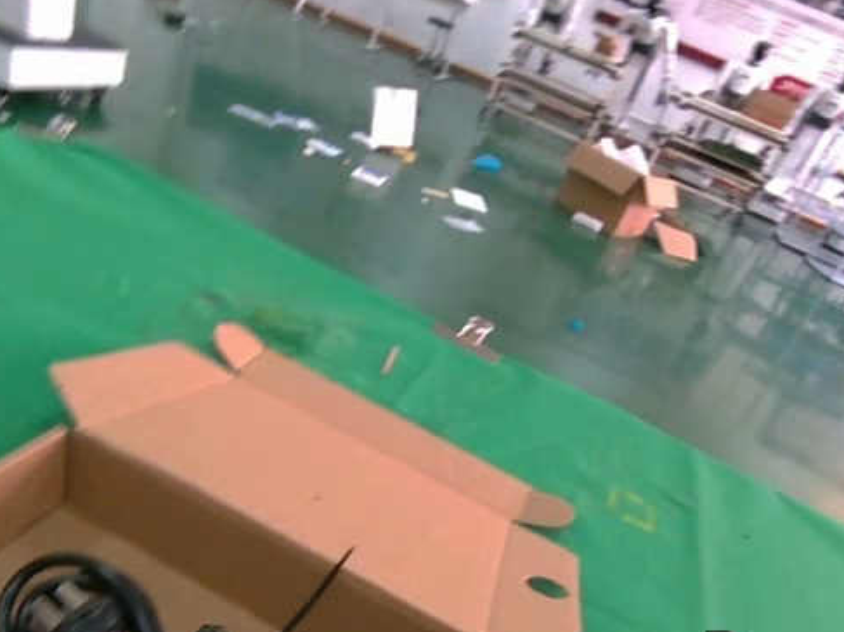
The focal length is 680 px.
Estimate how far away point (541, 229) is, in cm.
411.0
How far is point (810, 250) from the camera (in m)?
6.080
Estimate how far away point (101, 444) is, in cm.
34.3
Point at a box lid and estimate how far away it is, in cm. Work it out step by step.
Pixel: (253, 438)
Opposite edges: (110, 355), (580, 604)
Apparent size = √((580 − 110)² + (604 − 355)²) = 532 px
True size ≈ 32.1 cm
Depth = focal length × true size ÷ apparent size = 680 × 32.1 ÷ 532 = 41.0 cm
